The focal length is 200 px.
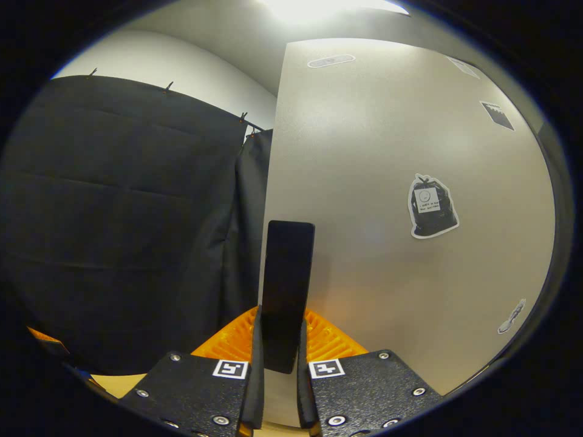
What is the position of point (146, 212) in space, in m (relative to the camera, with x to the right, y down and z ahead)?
(-0.683, -0.036, 0.736)

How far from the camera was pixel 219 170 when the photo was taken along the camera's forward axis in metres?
1.03

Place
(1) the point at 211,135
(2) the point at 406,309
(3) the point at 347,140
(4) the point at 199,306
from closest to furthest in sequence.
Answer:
1. (2) the point at 406,309
2. (3) the point at 347,140
3. (4) the point at 199,306
4. (1) the point at 211,135

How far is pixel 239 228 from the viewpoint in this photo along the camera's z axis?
0.91 metres

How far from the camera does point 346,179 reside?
0.15m

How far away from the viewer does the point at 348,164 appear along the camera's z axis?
0.510 feet

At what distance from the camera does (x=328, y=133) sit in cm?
16.6

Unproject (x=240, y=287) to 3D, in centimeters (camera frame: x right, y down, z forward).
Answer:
(-23.0, 36.4, 82.2)

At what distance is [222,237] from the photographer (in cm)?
90.9

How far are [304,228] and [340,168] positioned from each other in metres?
0.07

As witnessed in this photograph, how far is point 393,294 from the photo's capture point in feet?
0.41

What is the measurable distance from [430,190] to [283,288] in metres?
0.14

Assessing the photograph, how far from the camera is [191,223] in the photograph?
89.5 centimetres

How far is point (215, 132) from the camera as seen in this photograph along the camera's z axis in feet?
3.41

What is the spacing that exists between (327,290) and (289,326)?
0.159 ft

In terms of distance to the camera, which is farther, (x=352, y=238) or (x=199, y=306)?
(x=199, y=306)

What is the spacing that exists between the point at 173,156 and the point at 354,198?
102.0cm

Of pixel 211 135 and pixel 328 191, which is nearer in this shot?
pixel 328 191

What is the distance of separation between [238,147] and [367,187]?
1200 mm

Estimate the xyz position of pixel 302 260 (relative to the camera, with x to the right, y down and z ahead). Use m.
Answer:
(0.007, 0.031, 0.123)

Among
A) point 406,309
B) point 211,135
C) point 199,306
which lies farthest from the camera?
point 211,135

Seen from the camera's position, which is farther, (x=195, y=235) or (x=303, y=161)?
(x=195, y=235)

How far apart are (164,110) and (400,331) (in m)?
1.27
